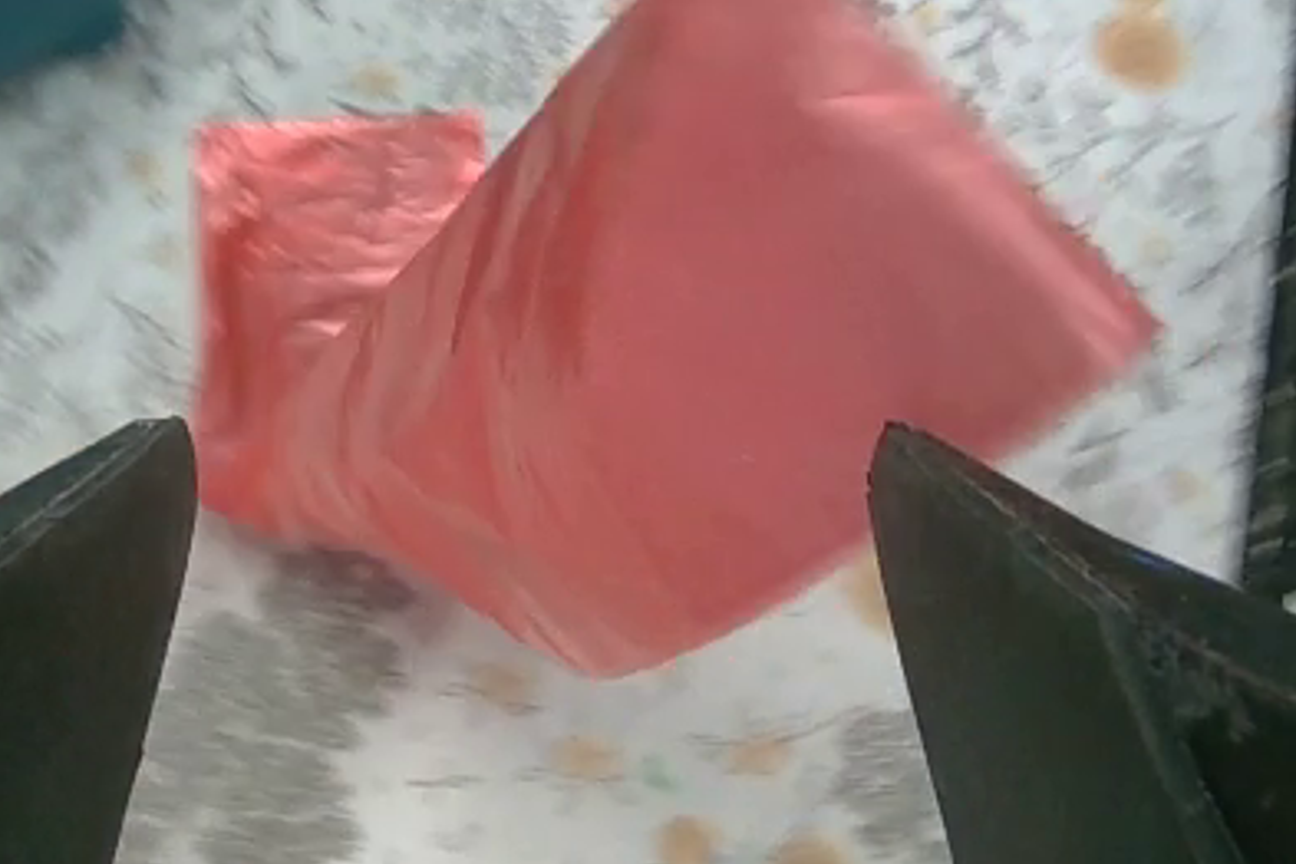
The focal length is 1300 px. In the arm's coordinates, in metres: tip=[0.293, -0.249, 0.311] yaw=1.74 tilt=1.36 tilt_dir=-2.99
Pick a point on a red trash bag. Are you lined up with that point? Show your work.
Red trash bag: at (588, 377)
Spot straight below the gripper: (480, 785)
Error right in the picture ≈ 0.009 m
Error up in the picture ≈ 0.026 m
Picture right, in the arm's axes = (cos(yaw), sin(yaw)) = (cos(1.74), sin(1.74)) = (-0.168, 0.986)
Picture up, in the arm's axes = (-sin(yaw), cos(yaw)) = (-0.986, -0.168)
Move = error right * picture right + error up * picture up = 0.009 * (-0.168, 0.986) + 0.026 * (-0.986, -0.168) = (-0.027, 0.005) m
New position = tip + move = (0.293, -0.249) + (-0.027, 0.005) = (0.266, -0.244) m
Distance to move = sqrt((-0.027)^2 + 0.005^2) = 0.027 m
Lined up (within 0.02 m)? 0.027 >= 0.02, so no
